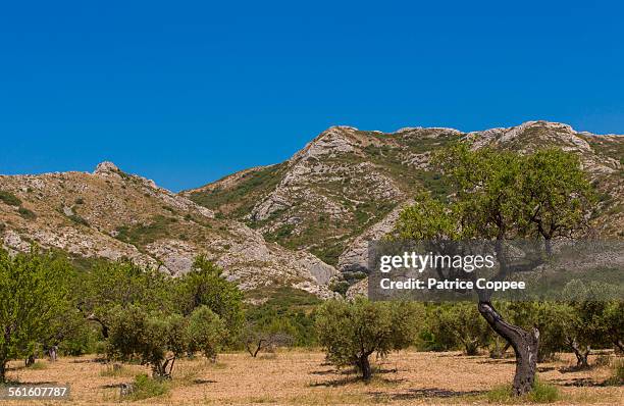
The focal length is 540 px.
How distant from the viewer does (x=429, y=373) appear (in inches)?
1539

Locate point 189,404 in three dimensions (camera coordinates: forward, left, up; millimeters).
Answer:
(25125, 5671, -9295)

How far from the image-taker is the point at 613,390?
25.4 metres

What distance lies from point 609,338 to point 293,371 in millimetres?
23493

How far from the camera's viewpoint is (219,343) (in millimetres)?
41969

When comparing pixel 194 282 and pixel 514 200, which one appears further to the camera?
pixel 194 282

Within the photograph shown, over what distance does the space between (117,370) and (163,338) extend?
977cm

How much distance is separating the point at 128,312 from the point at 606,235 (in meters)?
60.3

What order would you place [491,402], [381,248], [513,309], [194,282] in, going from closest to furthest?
1. [491,402]
2. [381,248]
3. [513,309]
4. [194,282]

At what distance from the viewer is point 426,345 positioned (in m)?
75.5

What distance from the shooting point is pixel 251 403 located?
25422 millimetres

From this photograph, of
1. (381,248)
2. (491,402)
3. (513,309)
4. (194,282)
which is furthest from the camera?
(194,282)

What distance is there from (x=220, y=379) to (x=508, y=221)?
23.7 meters

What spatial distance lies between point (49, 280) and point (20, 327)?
6251 millimetres

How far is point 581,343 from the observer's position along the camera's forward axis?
33.2 metres

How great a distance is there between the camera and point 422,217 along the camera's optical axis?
971 inches

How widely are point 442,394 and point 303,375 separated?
15585 mm

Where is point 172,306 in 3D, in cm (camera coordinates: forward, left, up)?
(5978, 1529, -1137)

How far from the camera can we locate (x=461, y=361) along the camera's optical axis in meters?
50.2

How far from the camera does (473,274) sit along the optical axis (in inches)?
952

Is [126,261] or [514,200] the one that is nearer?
[514,200]

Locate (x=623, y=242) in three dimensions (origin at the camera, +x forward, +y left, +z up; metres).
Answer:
(64.44, -36.88, -4.65)

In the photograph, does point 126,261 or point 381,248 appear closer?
point 381,248
